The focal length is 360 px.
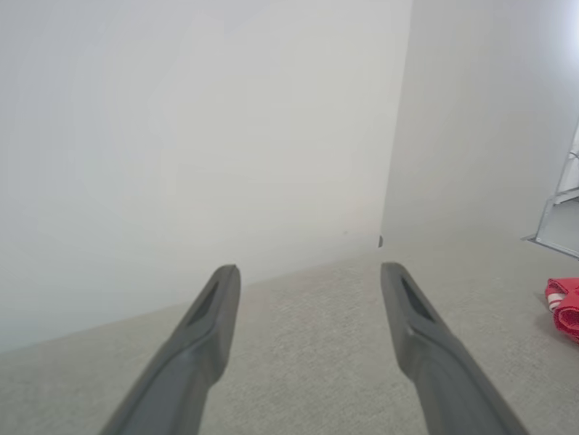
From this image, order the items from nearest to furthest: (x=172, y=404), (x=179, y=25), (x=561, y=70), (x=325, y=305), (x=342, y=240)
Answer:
(x=172, y=404) → (x=325, y=305) → (x=179, y=25) → (x=342, y=240) → (x=561, y=70)

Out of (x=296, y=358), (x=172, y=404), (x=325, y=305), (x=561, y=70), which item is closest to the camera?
(x=172, y=404)

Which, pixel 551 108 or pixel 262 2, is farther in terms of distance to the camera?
pixel 551 108

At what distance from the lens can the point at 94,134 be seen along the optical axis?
0.444m

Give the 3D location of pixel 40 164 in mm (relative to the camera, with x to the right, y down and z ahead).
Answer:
(-285, -60, 425)

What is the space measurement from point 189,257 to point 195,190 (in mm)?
105

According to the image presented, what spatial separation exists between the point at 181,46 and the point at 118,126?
126mm

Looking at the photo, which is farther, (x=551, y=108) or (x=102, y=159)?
(x=551, y=108)

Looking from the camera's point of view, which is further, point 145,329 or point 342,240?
point 342,240

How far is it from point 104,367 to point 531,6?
114.1 centimetres

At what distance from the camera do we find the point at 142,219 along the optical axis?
0.503 m

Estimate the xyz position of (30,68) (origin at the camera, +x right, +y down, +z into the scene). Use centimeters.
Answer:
(-27.2, -15.7, 39.3)

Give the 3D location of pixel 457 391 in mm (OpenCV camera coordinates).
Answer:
(32, 33, 62)

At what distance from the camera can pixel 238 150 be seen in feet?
1.778

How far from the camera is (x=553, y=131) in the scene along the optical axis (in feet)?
3.619

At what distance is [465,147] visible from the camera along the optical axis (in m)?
0.864

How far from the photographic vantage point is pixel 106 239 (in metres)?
0.487

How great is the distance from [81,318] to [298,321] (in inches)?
13.59

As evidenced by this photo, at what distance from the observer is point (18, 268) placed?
446 millimetres

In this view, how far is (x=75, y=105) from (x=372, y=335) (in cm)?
41.2

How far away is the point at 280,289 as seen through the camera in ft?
1.283

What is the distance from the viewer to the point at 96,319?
511mm

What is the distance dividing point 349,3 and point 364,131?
204mm
